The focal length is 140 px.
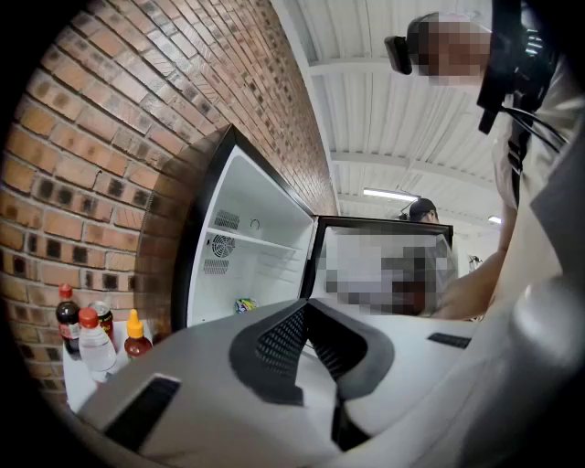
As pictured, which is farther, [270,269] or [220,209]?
[270,269]

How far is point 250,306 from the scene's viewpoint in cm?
44.7

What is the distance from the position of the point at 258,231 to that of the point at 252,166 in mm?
345

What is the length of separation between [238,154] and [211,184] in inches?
2.52

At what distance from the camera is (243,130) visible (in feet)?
1.666

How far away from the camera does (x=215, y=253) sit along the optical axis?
375mm

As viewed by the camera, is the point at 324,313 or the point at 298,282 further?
the point at 298,282

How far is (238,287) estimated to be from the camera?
0.480 metres

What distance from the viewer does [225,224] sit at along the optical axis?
39.4cm

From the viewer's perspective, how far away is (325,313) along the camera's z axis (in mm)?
84

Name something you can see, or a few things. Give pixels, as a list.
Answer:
- brick wall (111, 164)

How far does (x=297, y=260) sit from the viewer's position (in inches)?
18.84

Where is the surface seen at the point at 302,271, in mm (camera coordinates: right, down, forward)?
(5, 135, 464)

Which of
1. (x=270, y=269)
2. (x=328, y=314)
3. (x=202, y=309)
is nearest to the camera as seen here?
(x=328, y=314)

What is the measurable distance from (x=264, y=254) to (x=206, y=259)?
221mm

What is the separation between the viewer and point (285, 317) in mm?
80

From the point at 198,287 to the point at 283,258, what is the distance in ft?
0.962

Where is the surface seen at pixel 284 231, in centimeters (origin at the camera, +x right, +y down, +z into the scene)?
(-6.0, 0.0, 52.1)
